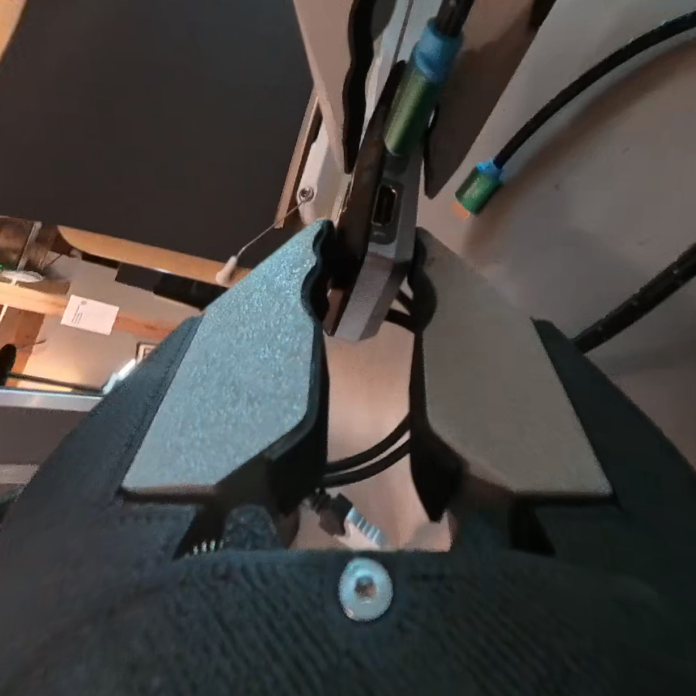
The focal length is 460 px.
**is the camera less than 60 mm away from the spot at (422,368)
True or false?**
false

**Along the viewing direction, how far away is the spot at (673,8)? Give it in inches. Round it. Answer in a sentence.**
The distance from the camera to the spot at (673,8) is 6 in.

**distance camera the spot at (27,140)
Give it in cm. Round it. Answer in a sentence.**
The distance between the lens and the spot at (27,140) is 43 cm.

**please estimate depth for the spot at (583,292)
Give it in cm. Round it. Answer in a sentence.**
The z-distance from the camera to the spot at (583,292) is 19 cm.

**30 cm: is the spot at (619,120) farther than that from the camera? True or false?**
false

